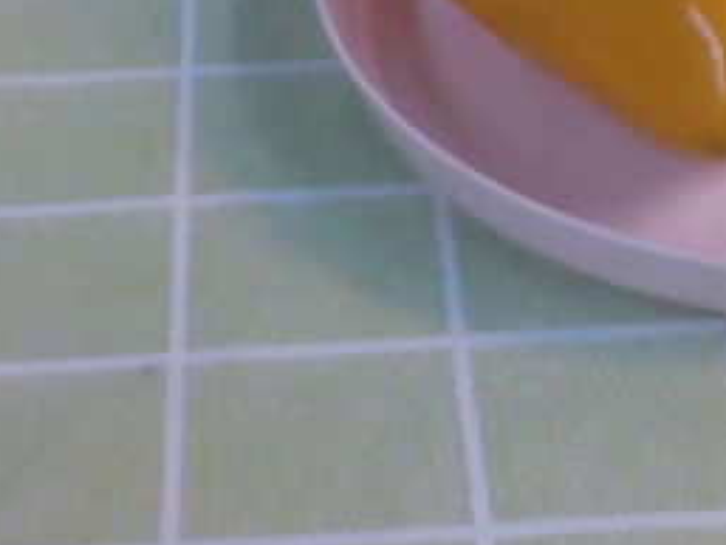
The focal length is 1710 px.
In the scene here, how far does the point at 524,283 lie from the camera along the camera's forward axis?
0.999 ft

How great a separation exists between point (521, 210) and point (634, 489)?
51 millimetres

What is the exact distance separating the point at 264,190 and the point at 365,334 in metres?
0.043

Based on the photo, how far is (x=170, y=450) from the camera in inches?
10.99

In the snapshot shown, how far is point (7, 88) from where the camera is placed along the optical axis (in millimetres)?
348

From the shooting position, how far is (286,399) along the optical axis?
11.28 inches

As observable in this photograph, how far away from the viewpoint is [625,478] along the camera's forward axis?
0.895ft

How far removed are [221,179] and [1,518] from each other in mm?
85

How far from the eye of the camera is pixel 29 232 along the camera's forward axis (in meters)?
0.318

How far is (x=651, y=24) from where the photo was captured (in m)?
0.289

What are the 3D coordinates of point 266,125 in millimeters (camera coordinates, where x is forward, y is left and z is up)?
(338, 19, 29)

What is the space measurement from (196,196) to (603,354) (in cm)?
8.4

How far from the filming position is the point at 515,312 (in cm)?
30.0

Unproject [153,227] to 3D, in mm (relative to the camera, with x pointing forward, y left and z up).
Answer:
(317, 39, 8)

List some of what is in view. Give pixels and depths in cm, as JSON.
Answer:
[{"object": "pink plate", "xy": [611, 247], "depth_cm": 28.4}]
